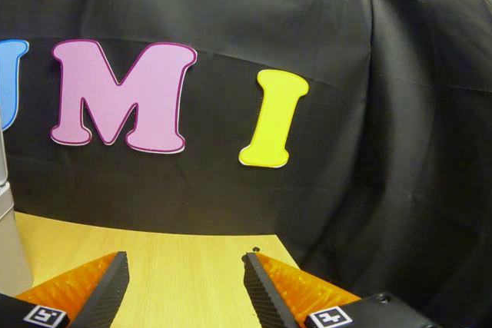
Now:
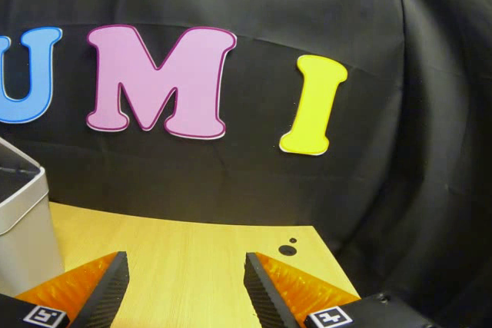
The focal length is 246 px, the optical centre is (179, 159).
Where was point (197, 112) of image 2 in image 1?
[157, 127]
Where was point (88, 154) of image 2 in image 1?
[52, 167]
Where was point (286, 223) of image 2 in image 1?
[249, 232]
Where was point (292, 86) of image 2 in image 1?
[252, 100]
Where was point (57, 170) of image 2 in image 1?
[22, 183]
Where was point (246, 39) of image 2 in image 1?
[207, 54]
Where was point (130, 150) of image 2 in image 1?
[92, 163]
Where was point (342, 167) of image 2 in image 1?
[303, 178]
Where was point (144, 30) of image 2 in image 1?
[107, 45]
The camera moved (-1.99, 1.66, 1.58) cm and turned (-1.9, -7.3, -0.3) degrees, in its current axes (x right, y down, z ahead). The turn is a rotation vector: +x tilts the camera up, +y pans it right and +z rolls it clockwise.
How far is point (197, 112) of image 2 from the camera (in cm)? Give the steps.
In image 1: (157, 127)
Lens distortion: too large to triangulate
Estimated depth ~ 53.3 cm
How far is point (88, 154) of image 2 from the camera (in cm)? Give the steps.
In image 1: (52, 167)
Lens distortion: too large to triangulate
Estimated depth ~ 59.2 cm
